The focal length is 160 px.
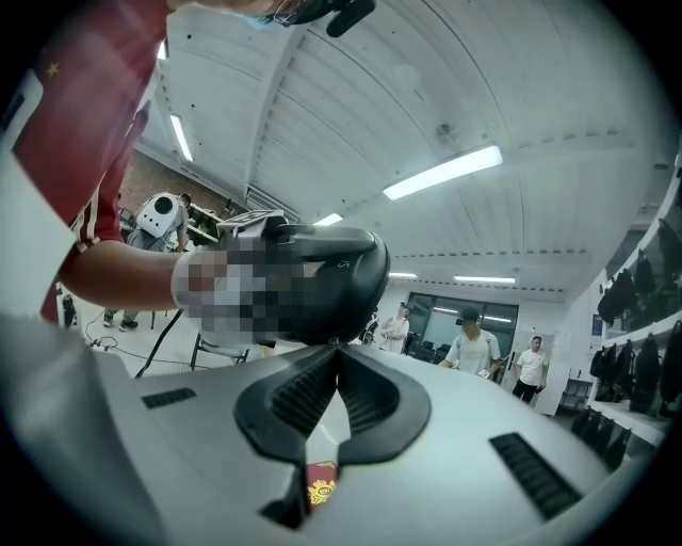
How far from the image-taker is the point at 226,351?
117.5 cm

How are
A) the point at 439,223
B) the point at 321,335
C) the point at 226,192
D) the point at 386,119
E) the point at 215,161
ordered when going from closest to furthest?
the point at 321,335 < the point at 386,119 < the point at 439,223 < the point at 215,161 < the point at 226,192

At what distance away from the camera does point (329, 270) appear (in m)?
0.142

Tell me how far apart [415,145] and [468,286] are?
13.695 ft

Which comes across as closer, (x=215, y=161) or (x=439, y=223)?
(x=439, y=223)

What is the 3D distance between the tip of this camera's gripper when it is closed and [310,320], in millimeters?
29

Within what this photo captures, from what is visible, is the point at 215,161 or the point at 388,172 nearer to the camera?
the point at 388,172

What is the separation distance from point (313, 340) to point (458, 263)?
3514 millimetres

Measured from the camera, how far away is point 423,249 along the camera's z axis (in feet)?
10.254

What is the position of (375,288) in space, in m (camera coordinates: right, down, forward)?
(0.031, 0.019, 0.138)

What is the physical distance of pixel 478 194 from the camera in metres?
1.444

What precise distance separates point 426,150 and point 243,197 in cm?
402.6

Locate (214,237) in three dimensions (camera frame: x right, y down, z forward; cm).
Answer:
(-267.1, -62.9, 288.0)

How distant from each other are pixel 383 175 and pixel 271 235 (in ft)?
7.062

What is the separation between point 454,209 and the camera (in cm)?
184.4

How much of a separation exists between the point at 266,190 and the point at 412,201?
9.774ft

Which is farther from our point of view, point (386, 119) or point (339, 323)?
point (386, 119)

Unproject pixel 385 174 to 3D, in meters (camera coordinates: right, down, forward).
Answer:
(0.570, -1.176, 1.839)

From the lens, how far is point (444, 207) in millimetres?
1903

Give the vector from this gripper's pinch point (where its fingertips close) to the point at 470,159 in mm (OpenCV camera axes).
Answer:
(1003, -876, 781)

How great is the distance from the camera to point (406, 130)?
1205 millimetres

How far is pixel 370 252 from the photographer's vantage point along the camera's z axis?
0.485ft

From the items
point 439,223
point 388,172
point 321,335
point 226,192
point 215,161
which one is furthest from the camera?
point 226,192

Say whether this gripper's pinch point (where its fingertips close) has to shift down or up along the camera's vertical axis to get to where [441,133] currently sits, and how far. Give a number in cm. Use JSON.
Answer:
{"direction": "up", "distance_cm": 98.9}

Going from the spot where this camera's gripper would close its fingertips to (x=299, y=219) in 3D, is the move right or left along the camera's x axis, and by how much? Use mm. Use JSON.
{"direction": "left", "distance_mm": 1026}

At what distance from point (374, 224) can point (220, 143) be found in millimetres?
3269

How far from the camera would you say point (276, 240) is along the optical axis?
0.155 m
